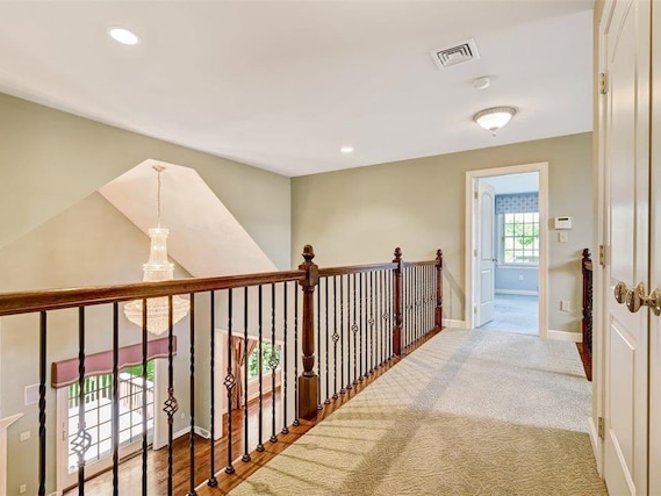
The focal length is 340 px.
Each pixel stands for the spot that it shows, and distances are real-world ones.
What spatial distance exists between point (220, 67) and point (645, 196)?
95.9 inches

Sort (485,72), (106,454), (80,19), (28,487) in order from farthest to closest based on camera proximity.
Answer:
(106,454) → (28,487) → (485,72) → (80,19)

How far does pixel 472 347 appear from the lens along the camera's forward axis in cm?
340

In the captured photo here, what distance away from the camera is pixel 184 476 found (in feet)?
16.0

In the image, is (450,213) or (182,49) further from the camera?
(450,213)

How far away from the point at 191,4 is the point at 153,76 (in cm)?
88

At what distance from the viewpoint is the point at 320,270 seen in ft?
7.28

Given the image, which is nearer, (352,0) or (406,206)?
(352,0)

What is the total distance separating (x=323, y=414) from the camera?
6.93ft

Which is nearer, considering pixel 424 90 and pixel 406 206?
pixel 424 90

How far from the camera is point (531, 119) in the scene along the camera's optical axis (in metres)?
3.24

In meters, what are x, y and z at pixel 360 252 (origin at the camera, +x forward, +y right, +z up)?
(5.15, 0.46, -0.07)

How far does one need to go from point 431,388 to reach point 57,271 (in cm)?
493

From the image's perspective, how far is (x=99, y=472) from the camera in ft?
17.1

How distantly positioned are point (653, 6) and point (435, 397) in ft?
7.11

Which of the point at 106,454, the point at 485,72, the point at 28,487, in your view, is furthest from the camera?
the point at 106,454

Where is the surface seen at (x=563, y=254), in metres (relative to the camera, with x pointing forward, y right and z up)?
(3.69, 2.54, -0.07)

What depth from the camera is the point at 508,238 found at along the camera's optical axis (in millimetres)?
8186

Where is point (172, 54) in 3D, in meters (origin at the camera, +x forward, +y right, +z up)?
(2.19, -1.01, 1.25)

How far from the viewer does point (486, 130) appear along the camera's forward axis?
352cm

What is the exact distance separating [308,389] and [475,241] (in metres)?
3.09

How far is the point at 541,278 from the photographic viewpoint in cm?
378

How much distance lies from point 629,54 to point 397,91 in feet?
5.74
